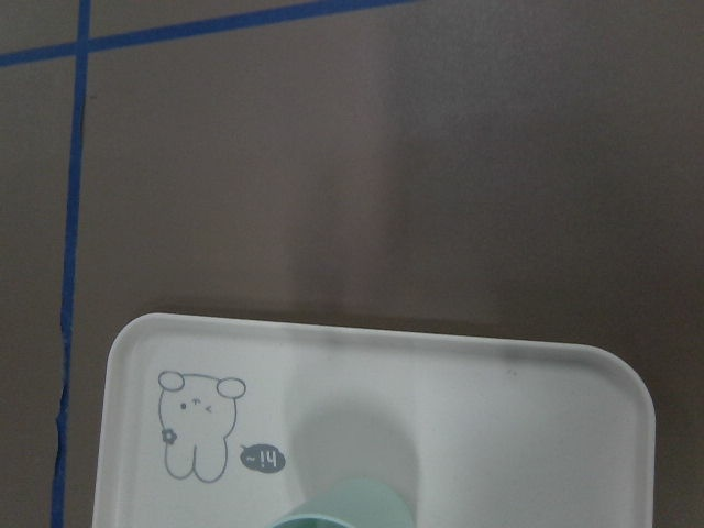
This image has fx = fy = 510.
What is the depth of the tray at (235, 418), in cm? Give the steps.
True size ≈ 32.2 cm
Edges: (102, 420), (653, 420)
Size in pixels = 653 − 102 = 551 px
Distance = focal length × true size / size in pixels = 510 × 32.2 / 551 = 29.8 cm
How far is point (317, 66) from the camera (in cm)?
32.9
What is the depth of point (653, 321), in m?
0.27
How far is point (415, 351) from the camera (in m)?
0.29
